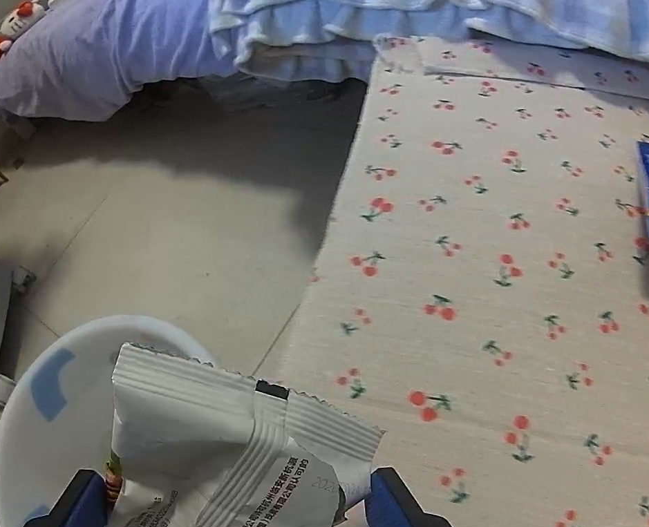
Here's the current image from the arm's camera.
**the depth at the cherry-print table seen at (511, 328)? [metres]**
~0.177 metres

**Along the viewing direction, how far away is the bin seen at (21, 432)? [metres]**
~0.217 metres

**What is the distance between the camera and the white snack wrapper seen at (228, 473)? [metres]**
~0.085 metres

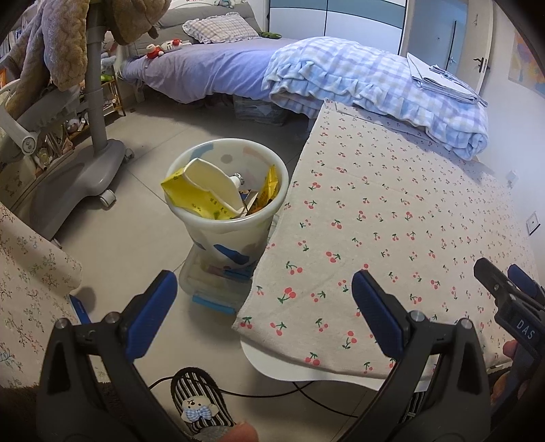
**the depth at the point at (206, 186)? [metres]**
~0.273 metres

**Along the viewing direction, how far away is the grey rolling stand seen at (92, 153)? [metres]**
~0.687 metres

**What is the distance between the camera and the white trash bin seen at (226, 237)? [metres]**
~0.273 metres

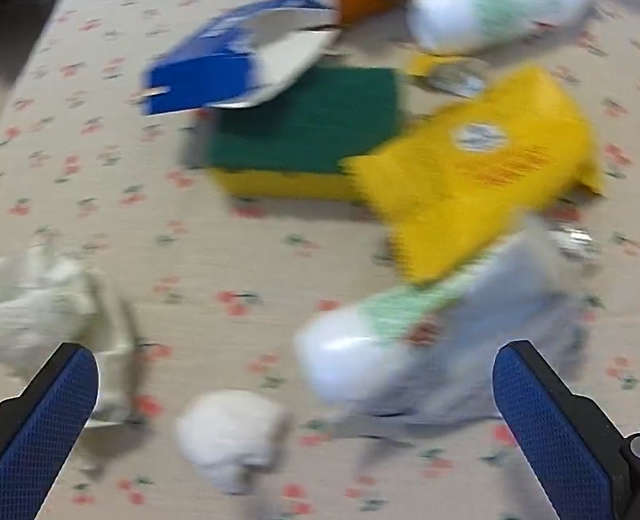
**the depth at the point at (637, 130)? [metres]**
~0.207 metres

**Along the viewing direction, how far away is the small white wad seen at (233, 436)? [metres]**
~0.172 metres

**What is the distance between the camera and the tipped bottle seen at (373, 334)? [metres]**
~0.163 metres

